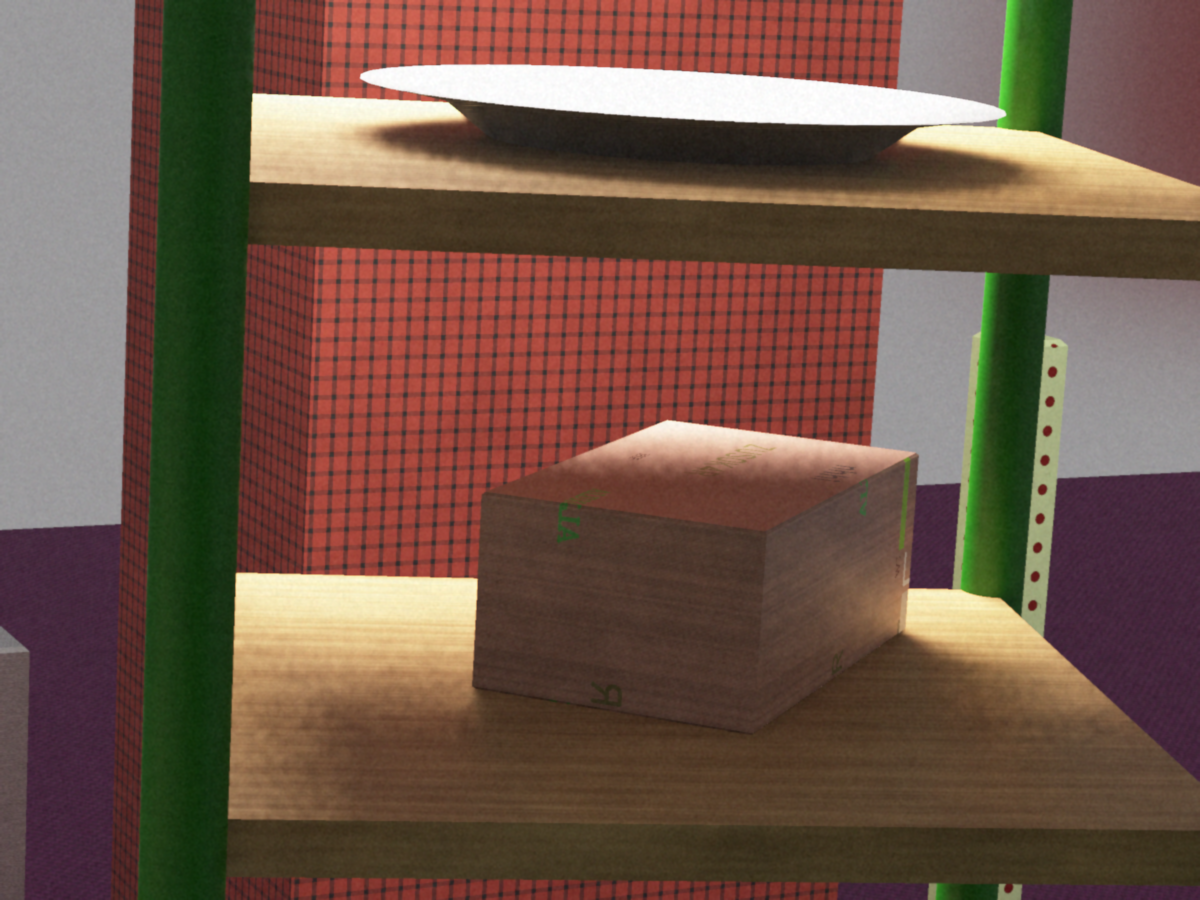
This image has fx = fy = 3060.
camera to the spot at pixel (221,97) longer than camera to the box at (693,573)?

no

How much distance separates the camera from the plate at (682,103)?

Somewhere near 91.1 centimetres.

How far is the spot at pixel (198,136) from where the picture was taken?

Roughly 68.5 centimetres.

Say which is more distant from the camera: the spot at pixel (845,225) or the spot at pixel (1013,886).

The spot at pixel (1013,886) is further away.

